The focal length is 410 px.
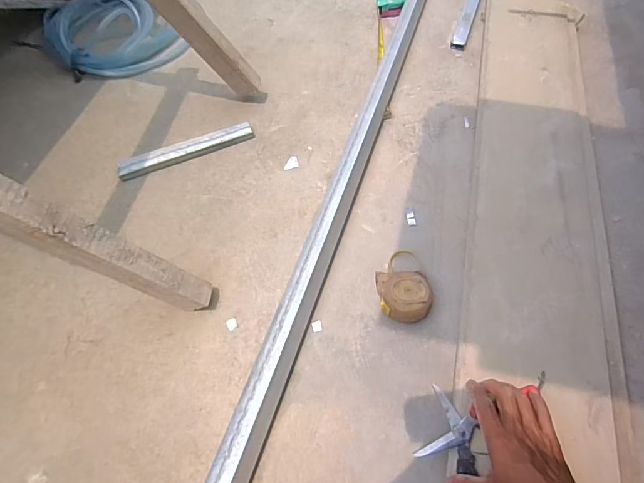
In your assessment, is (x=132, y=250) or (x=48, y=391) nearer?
(x=132, y=250)

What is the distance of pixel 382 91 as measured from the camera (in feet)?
2.740

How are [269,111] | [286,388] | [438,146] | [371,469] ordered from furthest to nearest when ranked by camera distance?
[269,111]
[438,146]
[286,388]
[371,469]

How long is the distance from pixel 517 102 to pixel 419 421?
0.689m

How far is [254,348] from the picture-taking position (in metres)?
0.614

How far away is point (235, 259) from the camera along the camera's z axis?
69.6cm

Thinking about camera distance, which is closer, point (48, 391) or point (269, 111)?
point (48, 391)

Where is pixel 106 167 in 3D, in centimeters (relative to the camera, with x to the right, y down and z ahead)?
(-42.1, -14.8, 83.9)

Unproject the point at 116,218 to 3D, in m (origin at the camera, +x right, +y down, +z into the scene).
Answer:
(-0.366, -0.043, 0.770)

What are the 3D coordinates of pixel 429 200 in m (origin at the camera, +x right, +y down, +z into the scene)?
(0.200, -0.077, 0.733)

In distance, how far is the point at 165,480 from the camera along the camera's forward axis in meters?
0.537

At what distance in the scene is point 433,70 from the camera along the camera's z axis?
0.963 meters

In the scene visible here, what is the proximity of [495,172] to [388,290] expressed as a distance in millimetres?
333

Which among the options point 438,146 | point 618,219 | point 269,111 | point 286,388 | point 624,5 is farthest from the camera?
point 624,5

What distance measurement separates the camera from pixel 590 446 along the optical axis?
1.623 ft

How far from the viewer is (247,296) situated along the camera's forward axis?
2.158ft

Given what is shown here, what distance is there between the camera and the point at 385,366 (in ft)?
1.919

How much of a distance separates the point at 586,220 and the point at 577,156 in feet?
0.507

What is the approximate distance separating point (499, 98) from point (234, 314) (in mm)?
712

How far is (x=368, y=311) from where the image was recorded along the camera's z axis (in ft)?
2.070

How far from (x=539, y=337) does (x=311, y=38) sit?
91.5 centimetres

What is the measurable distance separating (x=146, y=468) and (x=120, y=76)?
0.887 metres
